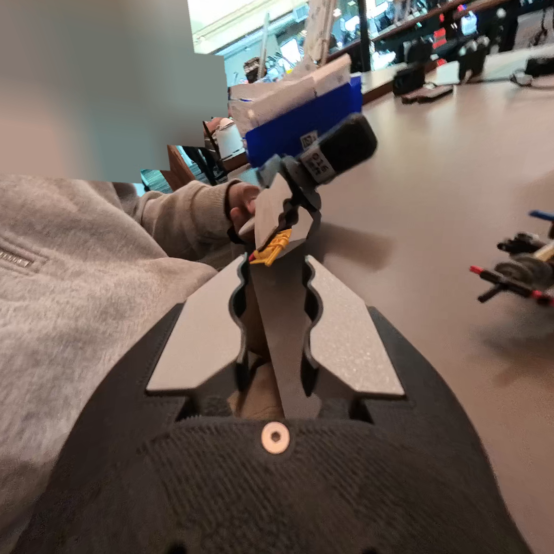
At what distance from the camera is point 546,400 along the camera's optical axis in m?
0.12

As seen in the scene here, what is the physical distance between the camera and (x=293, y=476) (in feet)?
0.14

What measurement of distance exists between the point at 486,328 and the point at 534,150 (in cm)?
26.4

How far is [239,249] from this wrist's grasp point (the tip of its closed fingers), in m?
0.21

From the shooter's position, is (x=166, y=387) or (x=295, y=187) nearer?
(x=166, y=387)

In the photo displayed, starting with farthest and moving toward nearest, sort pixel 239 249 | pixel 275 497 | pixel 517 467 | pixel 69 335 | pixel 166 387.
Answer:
pixel 239 249 → pixel 69 335 → pixel 517 467 → pixel 166 387 → pixel 275 497

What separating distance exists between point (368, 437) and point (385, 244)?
0.23 meters

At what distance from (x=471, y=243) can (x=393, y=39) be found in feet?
10.65

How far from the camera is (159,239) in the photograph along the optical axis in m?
0.35

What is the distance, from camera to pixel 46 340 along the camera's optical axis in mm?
144

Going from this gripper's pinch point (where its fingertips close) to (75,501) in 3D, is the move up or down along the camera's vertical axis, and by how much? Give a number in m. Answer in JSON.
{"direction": "down", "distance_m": 0.057}

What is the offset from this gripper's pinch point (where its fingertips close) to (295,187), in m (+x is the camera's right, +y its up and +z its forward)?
(0.020, 0.085, 0.106)

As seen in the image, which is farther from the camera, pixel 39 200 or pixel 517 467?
pixel 39 200

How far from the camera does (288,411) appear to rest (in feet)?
0.54

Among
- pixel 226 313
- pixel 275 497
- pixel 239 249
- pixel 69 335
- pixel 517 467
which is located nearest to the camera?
pixel 275 497

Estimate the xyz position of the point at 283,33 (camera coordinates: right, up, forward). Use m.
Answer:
(0.121, 4.749, 4.540)

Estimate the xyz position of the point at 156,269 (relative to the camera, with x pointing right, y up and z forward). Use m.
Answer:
(-0.137, 0.009, 0.265)

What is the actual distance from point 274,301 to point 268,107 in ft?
1.54

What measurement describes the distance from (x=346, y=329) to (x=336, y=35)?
5590 mm

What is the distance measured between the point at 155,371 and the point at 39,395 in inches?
4.64

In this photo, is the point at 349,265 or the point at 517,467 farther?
the point at 349,265

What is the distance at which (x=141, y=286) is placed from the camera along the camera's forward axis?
231mm

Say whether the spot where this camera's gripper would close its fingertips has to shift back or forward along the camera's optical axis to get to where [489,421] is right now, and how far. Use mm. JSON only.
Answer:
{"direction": "back", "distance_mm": 29}

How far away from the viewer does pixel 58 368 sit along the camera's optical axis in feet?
0.46

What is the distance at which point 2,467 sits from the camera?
0.343 feet

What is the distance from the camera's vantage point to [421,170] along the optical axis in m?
0.33

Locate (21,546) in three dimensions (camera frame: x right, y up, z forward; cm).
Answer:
(-4.3, -4.6, 4.0)
